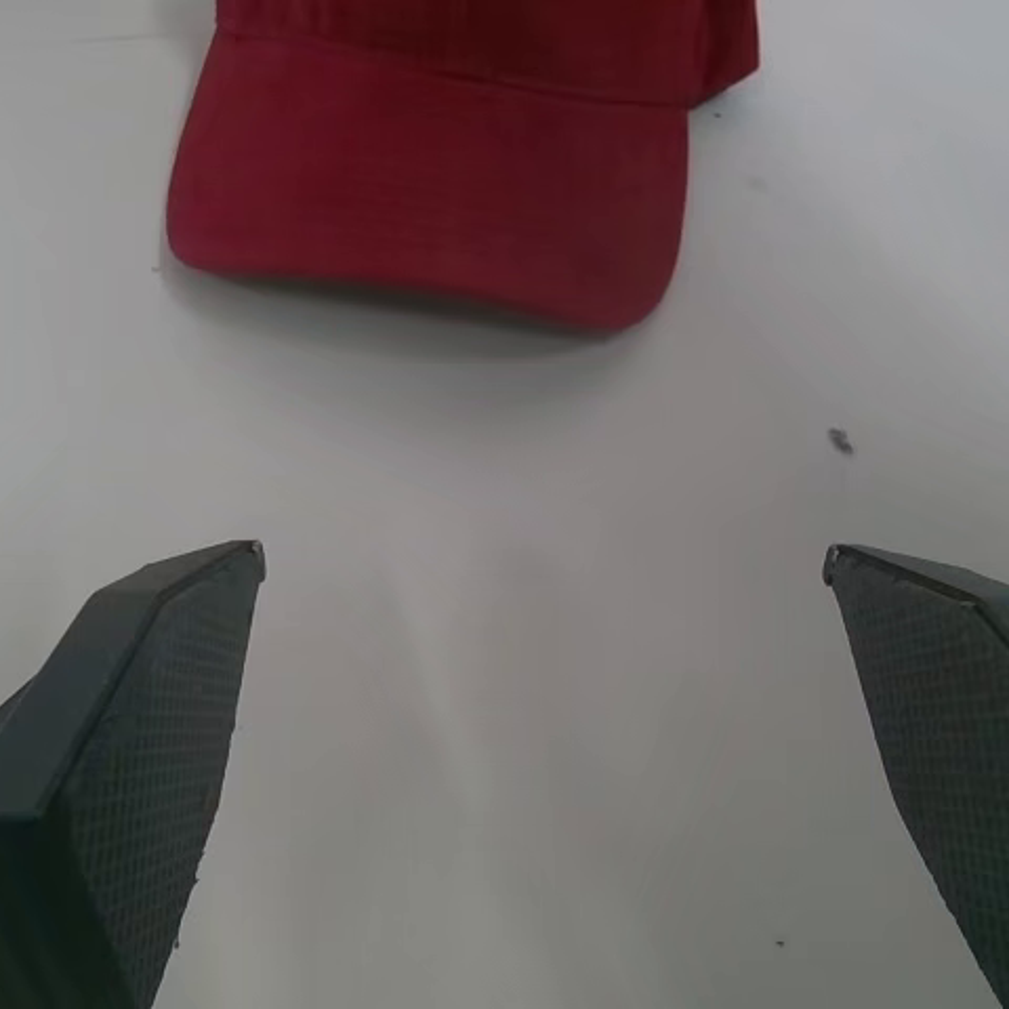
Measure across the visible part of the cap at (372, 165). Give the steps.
Real span ≈ 16.2 cm
Opposite edges: (175, 165), (686, 165)
Apparent span = 686 - 175 = 511 px
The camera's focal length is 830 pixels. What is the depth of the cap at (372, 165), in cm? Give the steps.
Distance from the camera = focal length * real span / apparent span = 830 * 16.2 / 511 = 26.3 cm
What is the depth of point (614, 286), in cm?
23.6
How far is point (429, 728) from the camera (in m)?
0.16
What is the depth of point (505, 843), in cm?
15.1
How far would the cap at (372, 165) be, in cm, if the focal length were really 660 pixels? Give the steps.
Distance from the camera = focal length * real span / apparent span = 660 * 16.2 / 511 = 20.9 cm
